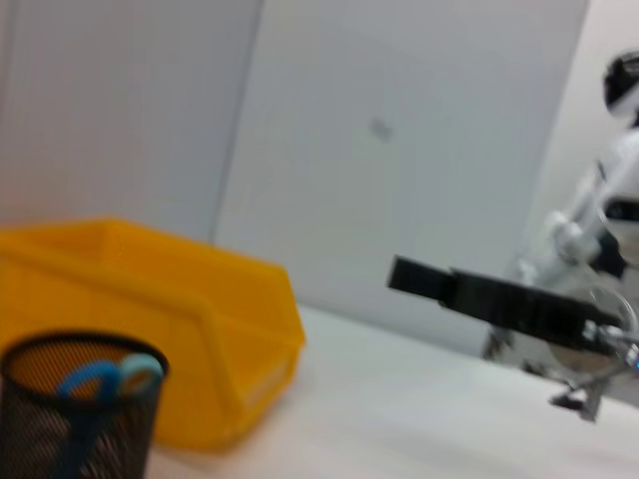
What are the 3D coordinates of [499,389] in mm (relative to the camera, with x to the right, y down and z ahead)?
(208, 164, 681)

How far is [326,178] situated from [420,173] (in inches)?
4.80

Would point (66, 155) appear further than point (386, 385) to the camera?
No

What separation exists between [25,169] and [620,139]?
177.0 centimetres

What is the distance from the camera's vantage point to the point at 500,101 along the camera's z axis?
0.73 meters

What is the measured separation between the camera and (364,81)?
30.34 inches

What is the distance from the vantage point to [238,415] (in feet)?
1.34

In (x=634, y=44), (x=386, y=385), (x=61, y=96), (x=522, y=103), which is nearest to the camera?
(x=61, y=96)

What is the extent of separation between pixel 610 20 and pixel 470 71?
2066 millimetres

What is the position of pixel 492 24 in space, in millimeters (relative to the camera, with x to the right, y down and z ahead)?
(212, -258, 724)

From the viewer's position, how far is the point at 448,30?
737mm

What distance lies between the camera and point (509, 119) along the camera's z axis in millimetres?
732

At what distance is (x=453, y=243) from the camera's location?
77.2 centimetres

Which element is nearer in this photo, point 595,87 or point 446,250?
point 446,250

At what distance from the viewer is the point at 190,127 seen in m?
0.71

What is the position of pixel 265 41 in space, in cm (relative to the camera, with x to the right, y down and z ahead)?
(-6.2, -26.3, 79.7)

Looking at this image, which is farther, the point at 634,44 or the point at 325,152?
the point at 634,44

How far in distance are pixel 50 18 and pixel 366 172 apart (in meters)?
0.42

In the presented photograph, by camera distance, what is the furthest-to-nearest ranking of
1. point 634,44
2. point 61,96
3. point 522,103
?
1. point 634,44
2. point 522,103
3. point 61,96

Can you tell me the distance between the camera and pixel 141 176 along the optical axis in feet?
2.12

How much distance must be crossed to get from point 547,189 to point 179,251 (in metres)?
2.27

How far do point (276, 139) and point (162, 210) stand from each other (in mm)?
192

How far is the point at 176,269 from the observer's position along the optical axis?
55.2 cm
